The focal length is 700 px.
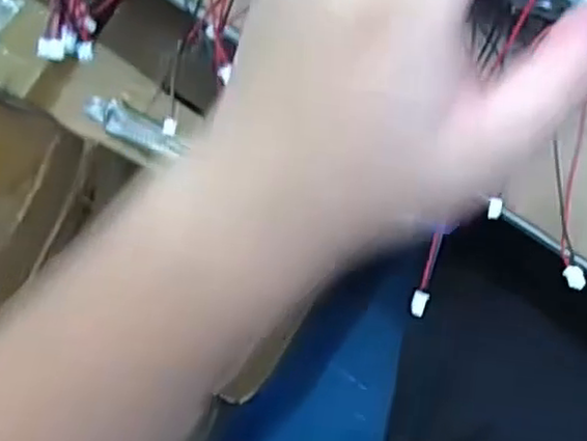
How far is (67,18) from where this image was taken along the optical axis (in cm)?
37.8

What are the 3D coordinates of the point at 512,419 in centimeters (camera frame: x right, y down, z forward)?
(14.2, 12.8, 44.6)

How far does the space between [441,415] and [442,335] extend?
5.0 cm

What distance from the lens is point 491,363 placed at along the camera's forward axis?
1.466ft

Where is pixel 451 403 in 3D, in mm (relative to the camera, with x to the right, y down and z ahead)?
(101, 114, 444)

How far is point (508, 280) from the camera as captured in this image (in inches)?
17.55

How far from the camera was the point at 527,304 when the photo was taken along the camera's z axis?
0.446 meters

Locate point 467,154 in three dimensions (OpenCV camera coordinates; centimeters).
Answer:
(4.9, -1.8, 18.9)

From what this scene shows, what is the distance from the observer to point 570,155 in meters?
0.336

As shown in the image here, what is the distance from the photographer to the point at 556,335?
44.6 cm

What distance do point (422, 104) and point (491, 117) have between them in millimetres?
21

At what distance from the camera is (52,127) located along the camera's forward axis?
0.476 meters

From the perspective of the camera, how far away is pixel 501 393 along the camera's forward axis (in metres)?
0.446

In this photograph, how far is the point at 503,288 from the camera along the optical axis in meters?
0.446

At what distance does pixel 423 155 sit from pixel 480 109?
0.067 ft
